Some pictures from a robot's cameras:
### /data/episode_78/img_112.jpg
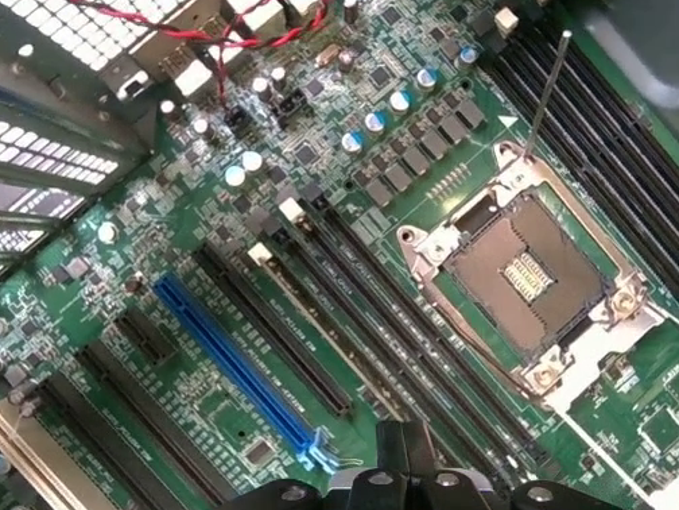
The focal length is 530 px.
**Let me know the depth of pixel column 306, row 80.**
8.8 inches

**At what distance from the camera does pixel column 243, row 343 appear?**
8.9 inches

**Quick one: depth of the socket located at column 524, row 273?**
8.9 inches

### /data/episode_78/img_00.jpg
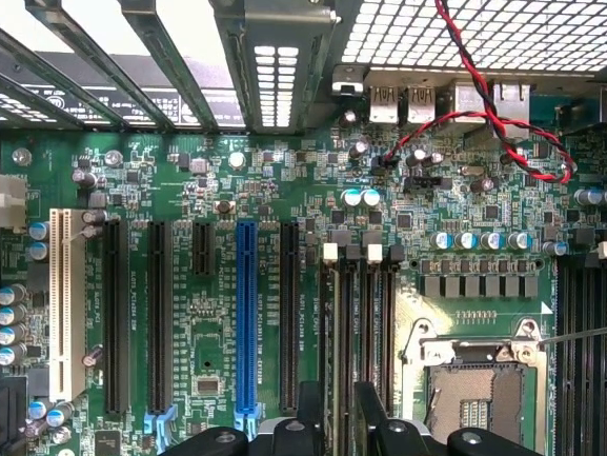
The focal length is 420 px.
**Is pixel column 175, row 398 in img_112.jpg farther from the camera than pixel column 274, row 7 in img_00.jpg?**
yes

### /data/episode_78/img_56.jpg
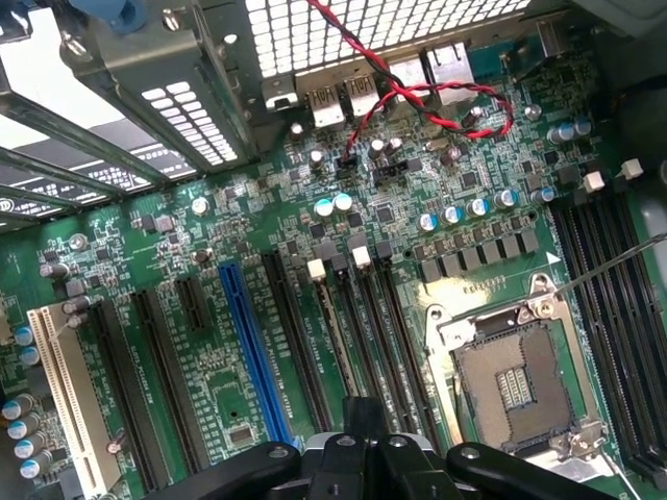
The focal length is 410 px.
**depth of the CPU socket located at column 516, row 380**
8.0 inches

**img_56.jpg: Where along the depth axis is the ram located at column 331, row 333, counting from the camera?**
7.7 inches

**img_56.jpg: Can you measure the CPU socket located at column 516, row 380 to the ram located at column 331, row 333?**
3.8 inches

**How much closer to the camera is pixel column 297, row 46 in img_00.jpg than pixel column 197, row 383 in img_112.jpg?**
4.6 inches

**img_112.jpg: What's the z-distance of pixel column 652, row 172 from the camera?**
8.7 inches

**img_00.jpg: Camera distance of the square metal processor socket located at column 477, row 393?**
8.2 inches

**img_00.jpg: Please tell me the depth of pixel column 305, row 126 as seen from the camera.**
7.8 inches

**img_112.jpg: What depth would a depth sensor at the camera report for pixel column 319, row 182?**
8.9 inches

